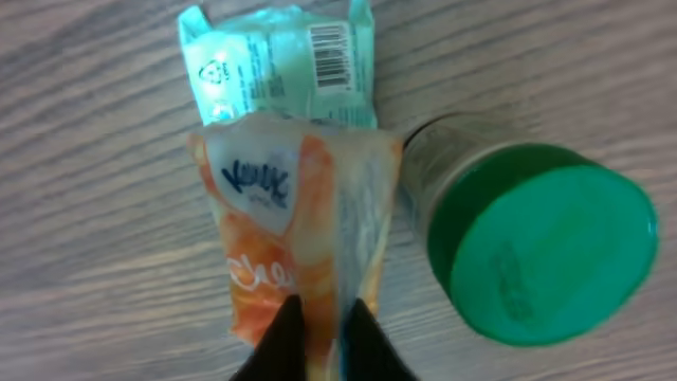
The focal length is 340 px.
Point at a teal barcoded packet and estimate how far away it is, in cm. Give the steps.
Pixel: (277, 69)
Edge pixels: (187, 69), (374, 63)
Size in the image = √((374 − 187)² + (69 − 63)²) = 187 px
True size ≈ 7.7 cm
Depth = focal length × true size / size in the image = 340 × 7.7 / 187 = 14.0 cm
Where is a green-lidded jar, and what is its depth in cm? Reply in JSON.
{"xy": [534, 254], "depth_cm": 10.4}
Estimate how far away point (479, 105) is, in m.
0.168
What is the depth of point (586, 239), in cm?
10.3
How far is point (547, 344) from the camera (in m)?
0.115
